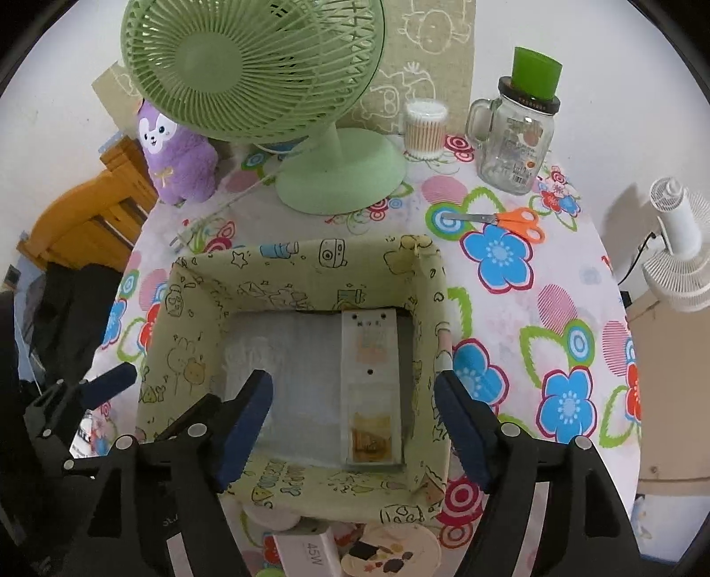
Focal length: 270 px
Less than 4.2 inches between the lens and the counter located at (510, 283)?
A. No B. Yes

A

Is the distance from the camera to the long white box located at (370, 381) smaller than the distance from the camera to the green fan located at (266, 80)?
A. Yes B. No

B

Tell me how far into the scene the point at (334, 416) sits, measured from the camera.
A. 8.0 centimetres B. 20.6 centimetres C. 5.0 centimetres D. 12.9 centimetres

B

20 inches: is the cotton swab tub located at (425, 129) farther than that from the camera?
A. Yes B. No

B

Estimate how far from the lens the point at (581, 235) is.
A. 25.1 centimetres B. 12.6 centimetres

A

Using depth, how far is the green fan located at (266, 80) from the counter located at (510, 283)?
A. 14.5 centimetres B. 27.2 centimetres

B

